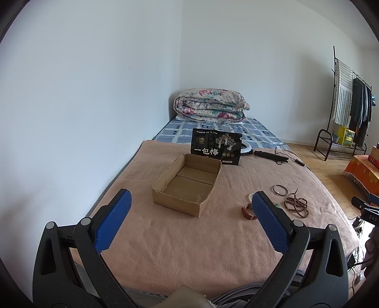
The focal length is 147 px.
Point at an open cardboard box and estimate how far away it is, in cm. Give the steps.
Pixel: (187, 181)
Edges: (163, 172), (211, 190)
Span in pixels = √((211 - 163)² + (190 - 172)²) = 51 px
Real span ≈ 18.1 cm
Depth = focal length · real span / span in pixels = 147 · 18.1 / 51 = 52.2 cm
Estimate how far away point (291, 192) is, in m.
0.467
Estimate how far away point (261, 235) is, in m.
0.319
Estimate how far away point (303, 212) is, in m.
0.367
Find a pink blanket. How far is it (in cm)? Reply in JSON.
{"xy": [189, 237], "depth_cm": 33.2}
